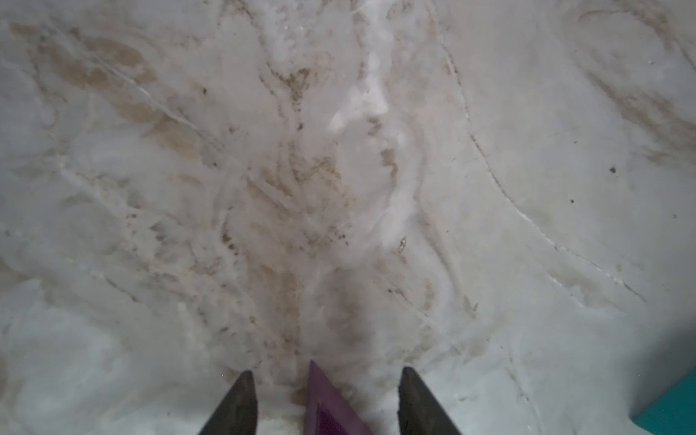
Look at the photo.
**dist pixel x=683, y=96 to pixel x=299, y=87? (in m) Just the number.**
0.168

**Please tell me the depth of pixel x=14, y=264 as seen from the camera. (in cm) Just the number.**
9.3

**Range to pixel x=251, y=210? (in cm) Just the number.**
10.8

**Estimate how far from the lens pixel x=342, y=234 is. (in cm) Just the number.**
11.3

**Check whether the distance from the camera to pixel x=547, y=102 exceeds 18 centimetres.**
no

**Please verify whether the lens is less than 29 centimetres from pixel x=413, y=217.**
yes

